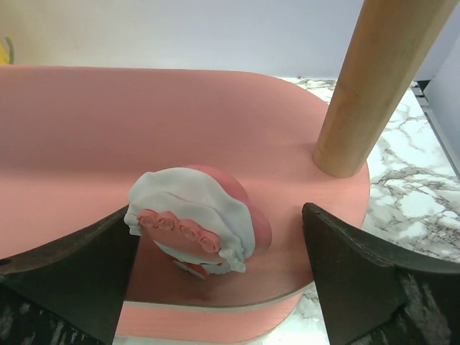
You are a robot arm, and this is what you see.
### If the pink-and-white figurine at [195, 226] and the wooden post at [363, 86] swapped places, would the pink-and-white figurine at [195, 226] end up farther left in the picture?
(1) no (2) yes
(1) no

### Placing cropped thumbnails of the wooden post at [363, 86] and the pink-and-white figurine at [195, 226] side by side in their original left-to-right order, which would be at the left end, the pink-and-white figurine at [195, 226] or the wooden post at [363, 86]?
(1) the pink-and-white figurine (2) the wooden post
(1) the pink-and-white figurine

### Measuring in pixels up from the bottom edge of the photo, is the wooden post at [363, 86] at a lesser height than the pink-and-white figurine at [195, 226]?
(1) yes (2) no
(2) no

